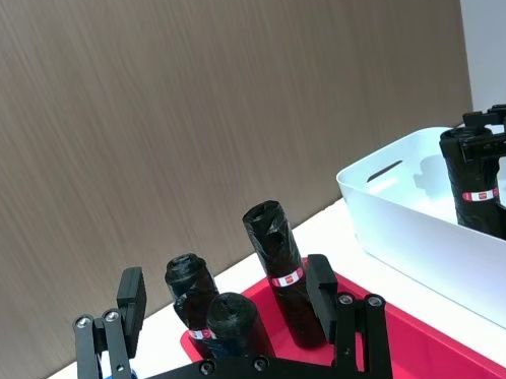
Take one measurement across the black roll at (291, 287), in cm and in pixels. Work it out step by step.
Real size ≈ 16.3 cm
Opposite edges: (258, 204), (315, 346)
Size in pixels = √((315 − 258)² + (346 − 204)²) = 153 px
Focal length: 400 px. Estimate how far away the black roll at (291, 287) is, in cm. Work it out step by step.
Depth = focal length × real size ÷ size in pixels = 400 × 16.3 ÷ 153 = 42.6 cm
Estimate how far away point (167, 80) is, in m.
0.548
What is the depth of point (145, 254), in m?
0.567
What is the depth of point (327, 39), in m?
0.657
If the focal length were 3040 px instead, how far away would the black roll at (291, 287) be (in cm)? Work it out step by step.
Depth = focal length × real size ÷ size in pixels = 3040 × 16.3 ÷ 153 = 323.9 cm
